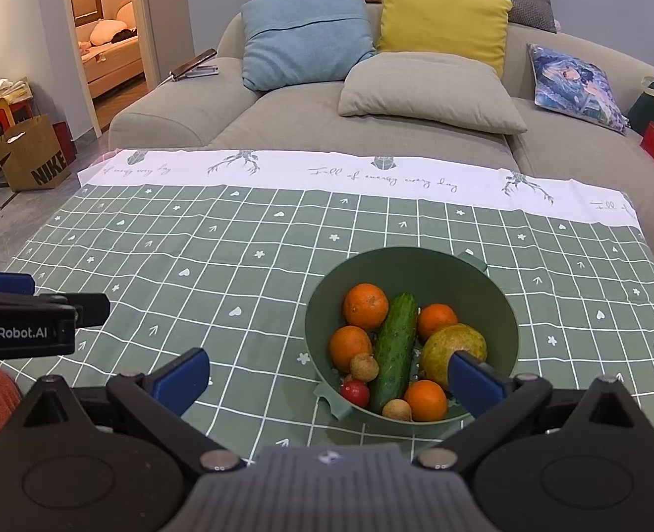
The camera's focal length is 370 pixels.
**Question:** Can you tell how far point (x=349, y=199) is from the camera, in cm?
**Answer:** 58.7 cm

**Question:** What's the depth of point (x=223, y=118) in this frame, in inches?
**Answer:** 35.8 in

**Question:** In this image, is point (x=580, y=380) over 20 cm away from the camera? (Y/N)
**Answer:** Y

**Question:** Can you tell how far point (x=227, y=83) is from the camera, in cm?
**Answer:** 100.6 cm

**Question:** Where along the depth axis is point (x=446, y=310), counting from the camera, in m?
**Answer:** 0.365 m

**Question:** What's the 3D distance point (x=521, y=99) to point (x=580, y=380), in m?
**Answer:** 1.010 m

